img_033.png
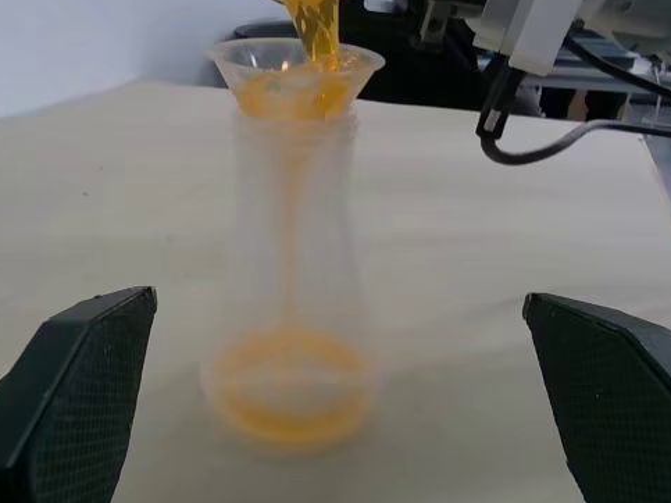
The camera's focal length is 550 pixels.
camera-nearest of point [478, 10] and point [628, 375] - Point [628, 375]
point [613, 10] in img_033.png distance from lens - 9.4 in
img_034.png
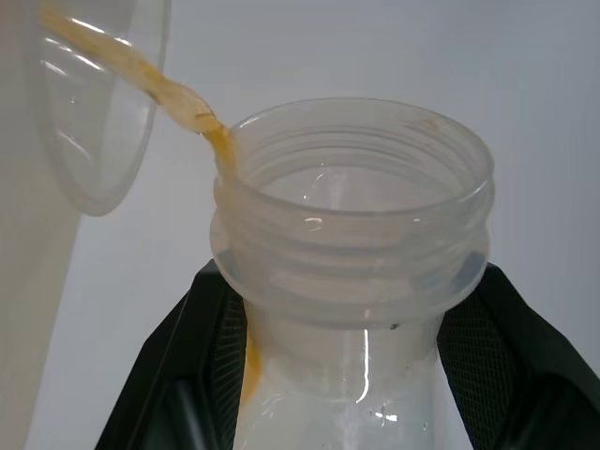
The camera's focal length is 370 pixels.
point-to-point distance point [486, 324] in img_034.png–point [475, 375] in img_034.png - 0.4 in
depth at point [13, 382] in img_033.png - 2.4 in
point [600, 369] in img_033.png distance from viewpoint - 3.1 in
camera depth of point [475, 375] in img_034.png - 2.8 in
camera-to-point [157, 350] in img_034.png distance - 2.5 in
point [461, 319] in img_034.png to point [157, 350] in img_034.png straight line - 2.3 in
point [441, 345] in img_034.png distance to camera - 3.3 in
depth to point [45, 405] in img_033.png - 2.3 in
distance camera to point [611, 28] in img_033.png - 9.8 in
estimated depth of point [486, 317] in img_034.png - 2.7 in
